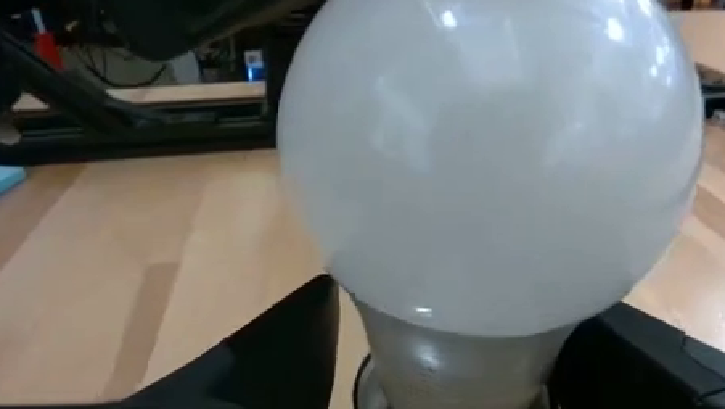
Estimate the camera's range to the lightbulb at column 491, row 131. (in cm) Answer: 5.3 cm.
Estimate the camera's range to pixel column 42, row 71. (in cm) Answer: 37.8 cm.
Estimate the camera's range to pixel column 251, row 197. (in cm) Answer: 34.1 cm.
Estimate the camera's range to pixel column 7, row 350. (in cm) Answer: 23.1 cm.
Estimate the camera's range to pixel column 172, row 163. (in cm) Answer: 39.1 cm.
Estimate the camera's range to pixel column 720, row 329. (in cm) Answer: 21.4 cm.
